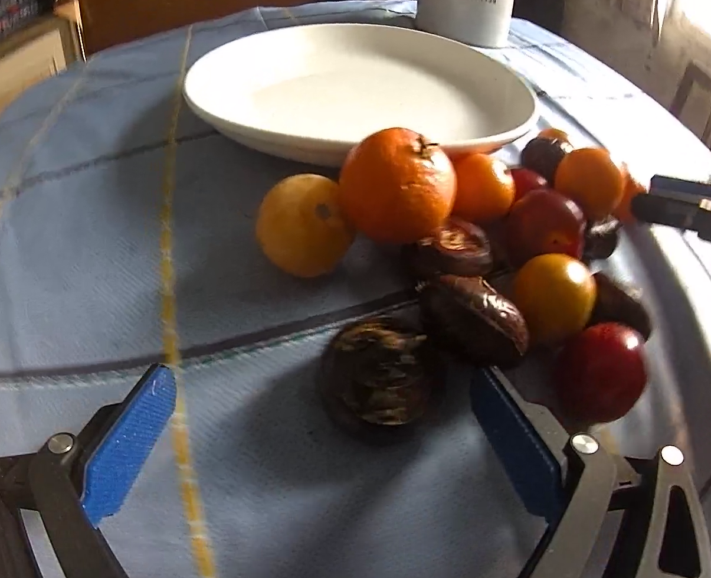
### From the camera's point of view, is pixel <319, 333> or pixel <559, 316> farther away?
pixel <319, 333>

### Need to know the nearer one: pixel <104, 90> or pixel <445, 16>.
pixel <104, 90>

### Where along the depth axis is pixel <199, 278>, counting from the camera? Measure in centimetres. Digits only.
15.1

### is pixel <331, 131> nearer to camera compared to pixel <484, 336>
(Y/N)
N.

